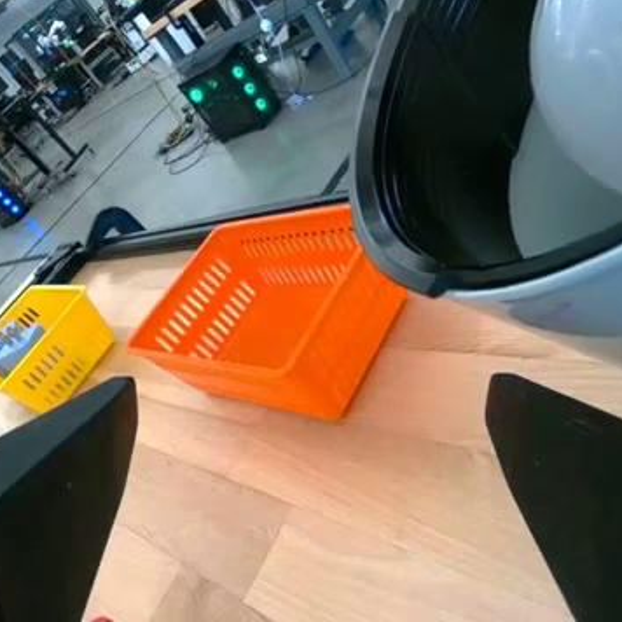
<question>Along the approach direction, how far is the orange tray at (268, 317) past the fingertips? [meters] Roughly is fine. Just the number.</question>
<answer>0.26</answer>
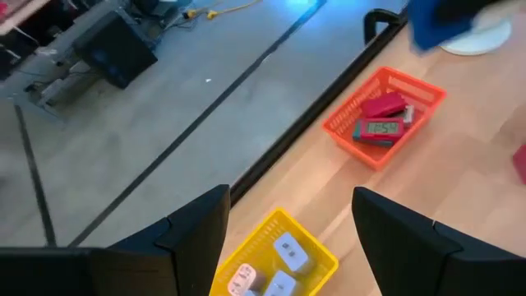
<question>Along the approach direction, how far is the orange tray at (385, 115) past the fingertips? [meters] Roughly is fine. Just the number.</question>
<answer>0.33</answer>
